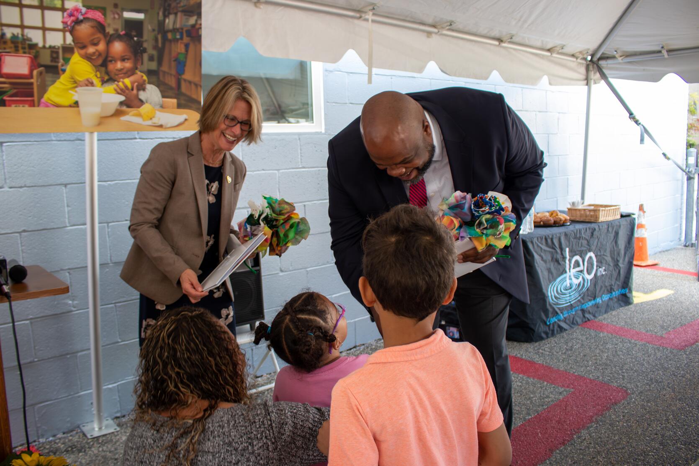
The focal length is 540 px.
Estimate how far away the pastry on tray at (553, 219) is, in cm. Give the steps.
Opposite edges: (533, 219), (569, 217)
Actual size parallel to the image plane ≈ 27.5 cm
Size in the image = √((569 − 533)² + (219 − 217)²) = 36 px
Depth = focal length × actual size / size in the image = 540 × 27.5 / 36 = 412.5 cm
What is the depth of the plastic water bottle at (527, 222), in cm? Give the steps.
Opposite edges: (533, 206), (526, 234)
Actual size parallel to the image plane ≈ 19.8 cm
Size in the image = √((533 − 526)² + (234 − 206)²) = 29 px
Depth = focal length × actual size / size in the image = 540 × 19.8 / 29 = 368.7 cm
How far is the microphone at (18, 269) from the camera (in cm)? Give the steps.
Opposite edges: (15, 259), (15, 283)
Actual size parallel to the image plane ≈ 8.2 cm
Size in the image = 283 − 259 = 24 px
Depth = focal length × actual size / size in the image = 540 × 8.2 / 24 = 184.5 cm
